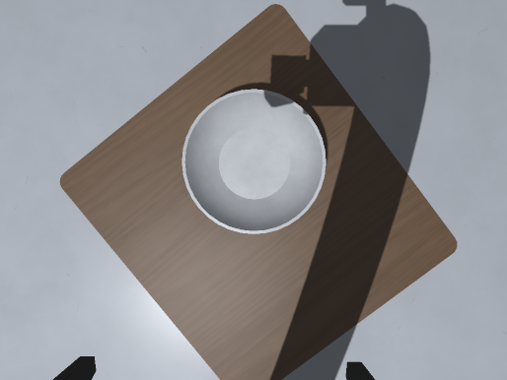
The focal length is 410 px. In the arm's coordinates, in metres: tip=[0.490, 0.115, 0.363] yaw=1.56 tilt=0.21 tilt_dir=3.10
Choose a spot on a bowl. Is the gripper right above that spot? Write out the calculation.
Bowl: at (253, 161)
Going straight down, the gripper lands at: (249, 224)
Error right in the image ~ 0.003 m
Error up in the image ~ 0.061 m
Image right, in the arm's axes = (cos(yaw), sin(yaw)) = (cos(1.56), sin(1.56)) = (0.011, 1.000)
Image up, in the arm's axes = (-sin(yaw), cos(yaw)) = (-1.000, 0.011)
Move = error right * image right + error up * image up = 0.003 * (0.011, 1.000) + 0.061 * (-1.000, 0.011) = (-0.061, 0.004) m
New position = tip + move = (0.490, 0.115) + (-0.061, 0.004) = (0.429, 0.119) m
Distance to move = sqrt((-0.061)**2 + 0.004**2) = 0.061 m
Lined up (within 0.02 m)? 0.061 >= 0.02, so no
